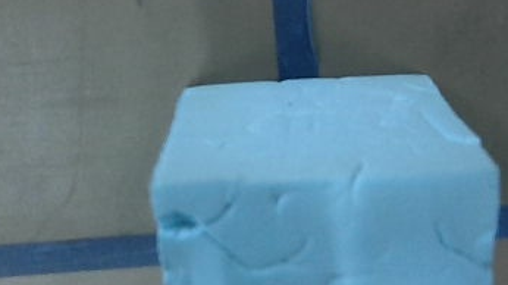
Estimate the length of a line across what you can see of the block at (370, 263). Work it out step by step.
Real size ≈ 5.7 cm
Edges: (162, 263), (491, 263)
Size in pixels = 491 - 162 = 329 px
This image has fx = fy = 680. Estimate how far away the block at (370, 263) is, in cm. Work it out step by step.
Distance from the camera = focal length × real size / size in pixels = 680 × 5.7 / 329 = 11.8 cm
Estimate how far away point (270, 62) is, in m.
0.168
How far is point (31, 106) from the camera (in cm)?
17.1
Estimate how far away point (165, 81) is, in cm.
16.9
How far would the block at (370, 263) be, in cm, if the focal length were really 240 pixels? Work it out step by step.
Distance from the camera = focal length × real size / size in pixels = 240 × 5.7 / 329 = 4.2 cm
